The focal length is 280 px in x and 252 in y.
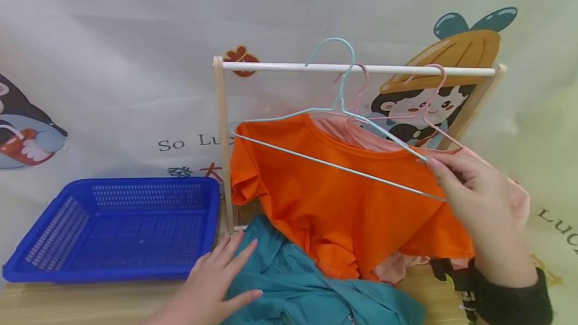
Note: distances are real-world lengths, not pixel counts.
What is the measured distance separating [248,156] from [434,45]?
0.384m

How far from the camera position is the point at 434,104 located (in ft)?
1.823

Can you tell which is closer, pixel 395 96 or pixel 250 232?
pixel 395 96

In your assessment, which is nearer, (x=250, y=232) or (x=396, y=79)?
(x=396, y=79)

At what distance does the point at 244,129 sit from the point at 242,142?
3.1 cm

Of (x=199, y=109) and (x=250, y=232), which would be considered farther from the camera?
(x=250, y=232)

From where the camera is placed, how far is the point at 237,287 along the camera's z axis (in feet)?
1.815

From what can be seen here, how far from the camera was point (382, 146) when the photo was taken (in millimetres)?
559

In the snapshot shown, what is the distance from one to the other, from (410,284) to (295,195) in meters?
0.319

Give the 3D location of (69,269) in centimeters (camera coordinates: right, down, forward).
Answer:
(-44.7, 24.2, 56.3)

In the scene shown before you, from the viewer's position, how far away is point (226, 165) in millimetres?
524

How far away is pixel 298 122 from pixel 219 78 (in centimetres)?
17.1

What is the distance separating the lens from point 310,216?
621 millimetres

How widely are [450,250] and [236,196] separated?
0.414 metres

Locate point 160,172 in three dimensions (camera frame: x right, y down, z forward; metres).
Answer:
(-0.300, 0.027, 0.652)

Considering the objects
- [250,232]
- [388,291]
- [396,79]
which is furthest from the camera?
[250,232]

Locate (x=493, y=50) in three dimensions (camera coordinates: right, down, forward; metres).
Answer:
(0.338, -0.207, 0.475)

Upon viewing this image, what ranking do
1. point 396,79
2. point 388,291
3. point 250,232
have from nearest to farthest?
point 396,79, point 388,291, point 250,232

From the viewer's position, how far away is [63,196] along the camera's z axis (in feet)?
2.013

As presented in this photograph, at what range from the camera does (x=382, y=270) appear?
0.602m

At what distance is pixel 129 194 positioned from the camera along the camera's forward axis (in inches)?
26.91

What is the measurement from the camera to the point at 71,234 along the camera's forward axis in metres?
0.613

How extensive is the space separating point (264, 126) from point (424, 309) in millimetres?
485
